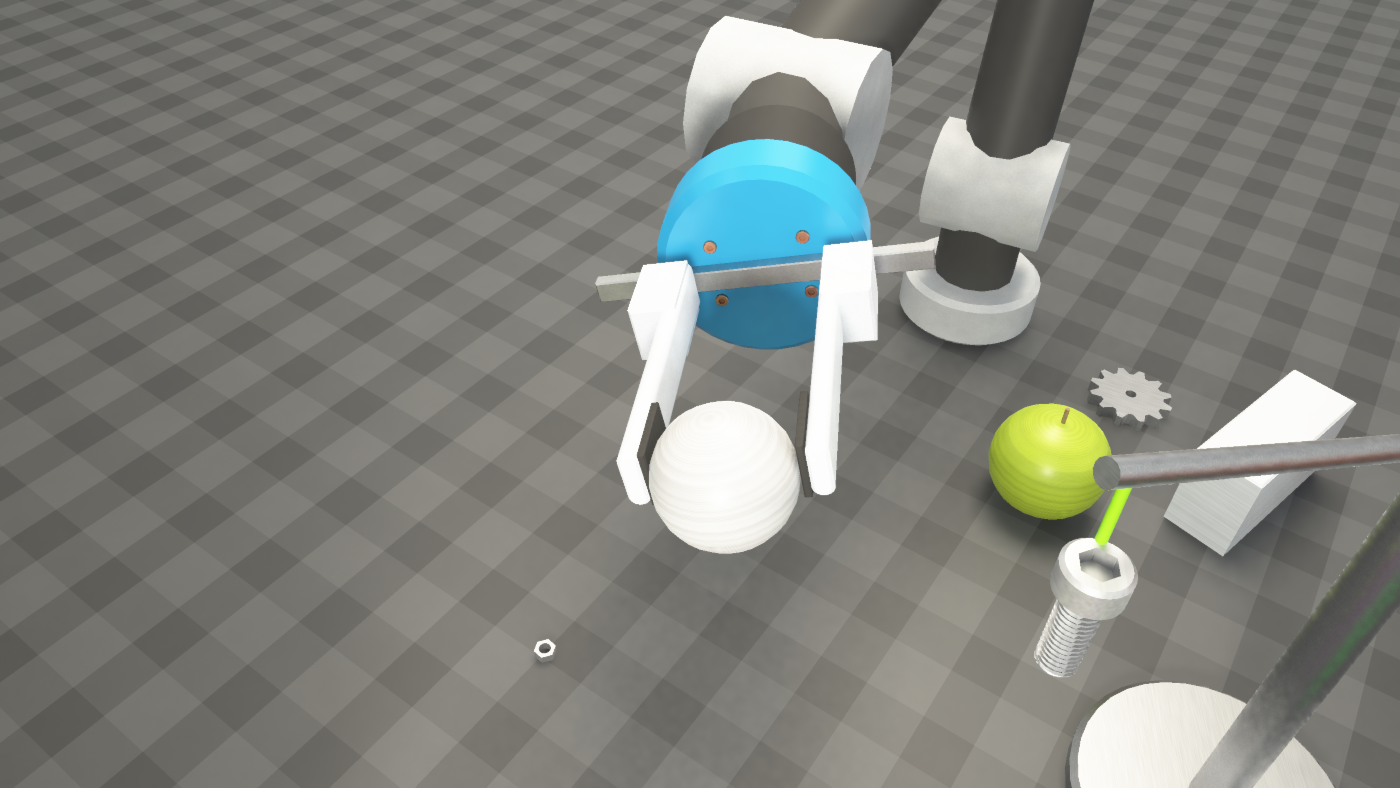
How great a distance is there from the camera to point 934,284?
70.1 cm

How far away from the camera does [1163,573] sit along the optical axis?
1.850ft

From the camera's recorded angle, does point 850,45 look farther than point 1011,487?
No

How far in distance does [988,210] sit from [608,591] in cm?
33.6

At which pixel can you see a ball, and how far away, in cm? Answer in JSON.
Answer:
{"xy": [724, 477], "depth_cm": 26.6}

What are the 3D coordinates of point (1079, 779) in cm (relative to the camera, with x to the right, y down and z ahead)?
(17.2, 17.4, 45.9)

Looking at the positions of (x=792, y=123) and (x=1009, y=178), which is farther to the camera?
(x=1009, y=178)

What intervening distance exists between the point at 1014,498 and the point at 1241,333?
10.92 inches

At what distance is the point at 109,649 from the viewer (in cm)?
51.6

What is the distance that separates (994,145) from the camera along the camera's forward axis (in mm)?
634

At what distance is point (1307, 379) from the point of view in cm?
59.8

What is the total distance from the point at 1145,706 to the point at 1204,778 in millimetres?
49

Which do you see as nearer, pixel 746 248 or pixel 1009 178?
pixel 746 248

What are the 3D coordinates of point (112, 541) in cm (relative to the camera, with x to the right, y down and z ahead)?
(-32.8, 8.2, 56.7)

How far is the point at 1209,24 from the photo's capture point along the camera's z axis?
44.48 inches

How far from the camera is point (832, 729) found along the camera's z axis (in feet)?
1.610

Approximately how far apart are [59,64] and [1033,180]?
0.940m

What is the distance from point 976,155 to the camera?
0.640 metres

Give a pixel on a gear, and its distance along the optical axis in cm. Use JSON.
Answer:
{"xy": [1129, 399], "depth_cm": 65.7}
